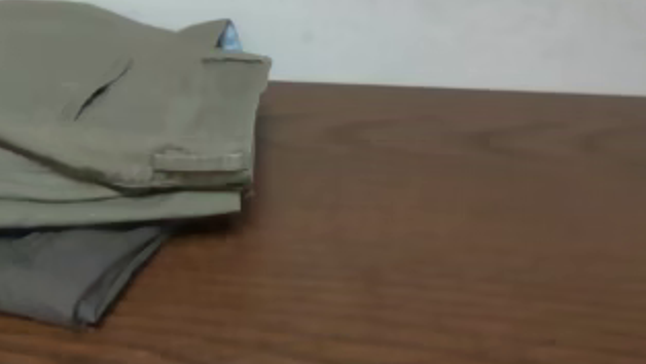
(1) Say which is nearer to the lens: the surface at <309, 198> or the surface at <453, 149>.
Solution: The surface at <309, 198>.
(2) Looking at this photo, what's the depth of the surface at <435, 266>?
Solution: 0.402 m.
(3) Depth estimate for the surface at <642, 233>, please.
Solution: 0.447 m.
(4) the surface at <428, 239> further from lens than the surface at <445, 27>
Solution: Nope.
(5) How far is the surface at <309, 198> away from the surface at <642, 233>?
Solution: 0.221 m.
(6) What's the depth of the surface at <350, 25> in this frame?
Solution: 0.593 m.
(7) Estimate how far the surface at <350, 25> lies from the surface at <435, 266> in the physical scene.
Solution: 0.272 m.
